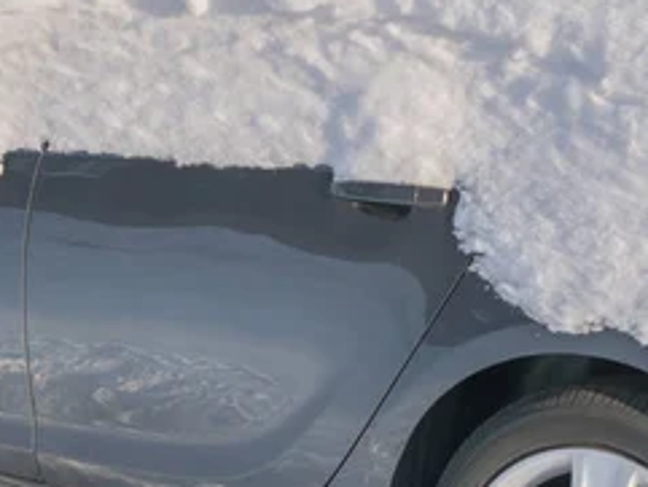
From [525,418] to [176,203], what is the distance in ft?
2.46

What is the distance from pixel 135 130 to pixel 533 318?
2.78 ft

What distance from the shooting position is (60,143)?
13.0ft

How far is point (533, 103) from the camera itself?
11.5 ft

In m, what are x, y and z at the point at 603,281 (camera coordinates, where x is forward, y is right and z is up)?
(3.43, 0.44, -0.06)

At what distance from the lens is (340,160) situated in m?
3.65

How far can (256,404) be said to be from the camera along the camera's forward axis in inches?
149

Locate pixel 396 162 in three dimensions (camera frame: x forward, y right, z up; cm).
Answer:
(360, 12, 14)

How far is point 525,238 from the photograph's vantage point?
349 centimetres

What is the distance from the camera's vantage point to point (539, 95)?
3.51 meters

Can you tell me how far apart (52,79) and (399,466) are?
983 millimetres

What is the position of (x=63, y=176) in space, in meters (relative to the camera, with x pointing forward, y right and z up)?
(3.95, -0.49, 0.13)

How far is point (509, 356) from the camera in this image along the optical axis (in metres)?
3.54

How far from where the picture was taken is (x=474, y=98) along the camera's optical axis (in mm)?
3562

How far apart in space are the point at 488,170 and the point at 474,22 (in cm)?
25

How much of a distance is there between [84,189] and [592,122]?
0.99 m

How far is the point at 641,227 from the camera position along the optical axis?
3.41 meters

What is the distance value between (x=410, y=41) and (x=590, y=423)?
71cm
